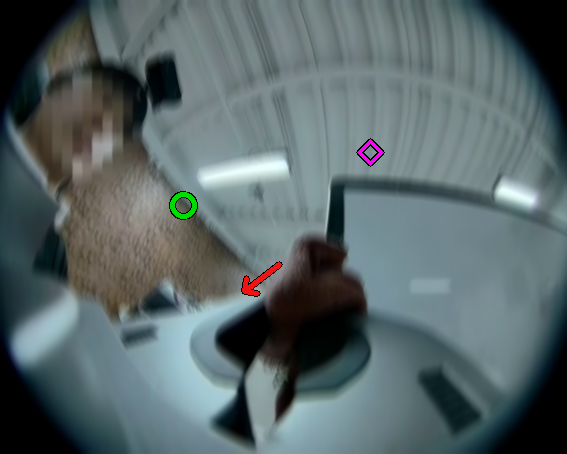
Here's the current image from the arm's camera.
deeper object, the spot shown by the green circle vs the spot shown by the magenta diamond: spot shown by the green circle
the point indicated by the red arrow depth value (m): 3.3
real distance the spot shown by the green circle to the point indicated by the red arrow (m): 2.7
